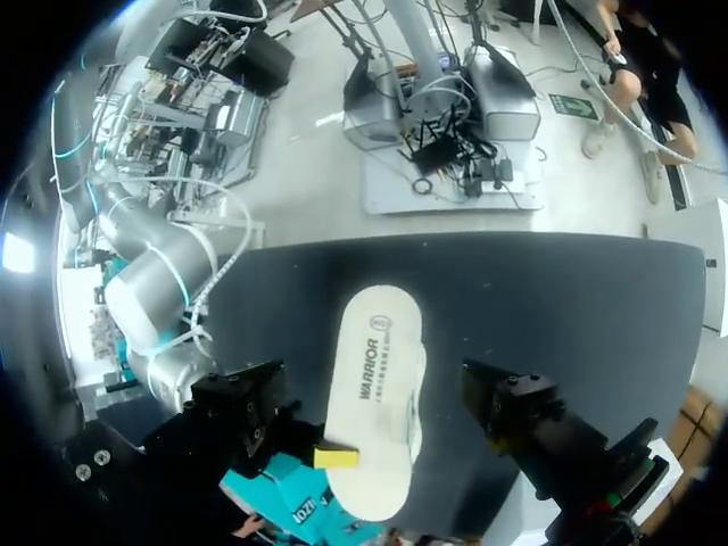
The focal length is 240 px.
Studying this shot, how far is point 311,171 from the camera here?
4.087ft

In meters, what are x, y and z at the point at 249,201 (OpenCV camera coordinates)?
(-0.842, -0.544, 1.481)

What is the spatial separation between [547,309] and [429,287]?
0.17 metres

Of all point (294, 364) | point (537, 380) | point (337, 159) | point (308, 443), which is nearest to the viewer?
point (537, 380)

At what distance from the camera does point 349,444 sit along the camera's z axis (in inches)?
6.93

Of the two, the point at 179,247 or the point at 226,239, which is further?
the point at 226,239

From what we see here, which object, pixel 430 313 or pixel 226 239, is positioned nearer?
pixel 430 313

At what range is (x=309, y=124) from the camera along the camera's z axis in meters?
1.25

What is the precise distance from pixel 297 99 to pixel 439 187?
4.148 ft

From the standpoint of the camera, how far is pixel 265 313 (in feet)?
1.48

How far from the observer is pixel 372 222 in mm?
1111

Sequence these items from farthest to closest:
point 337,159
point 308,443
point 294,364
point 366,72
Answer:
point 337,159, point 366,72, point 294,364, point 308,443

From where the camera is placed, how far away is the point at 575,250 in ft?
0.75

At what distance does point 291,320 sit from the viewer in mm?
419

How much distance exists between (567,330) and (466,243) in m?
0.19

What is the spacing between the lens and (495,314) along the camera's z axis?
280mm

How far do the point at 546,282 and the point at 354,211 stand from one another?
100.6cm

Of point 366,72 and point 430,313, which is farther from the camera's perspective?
point 366,72

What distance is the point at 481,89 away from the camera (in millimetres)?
610

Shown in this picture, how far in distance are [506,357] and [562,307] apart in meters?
0.10

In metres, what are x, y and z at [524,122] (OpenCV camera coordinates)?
(0.580, -0.586, 0.612)

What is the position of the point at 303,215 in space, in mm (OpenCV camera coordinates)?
(-372, -357, 1282)

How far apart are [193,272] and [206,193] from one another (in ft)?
6.82
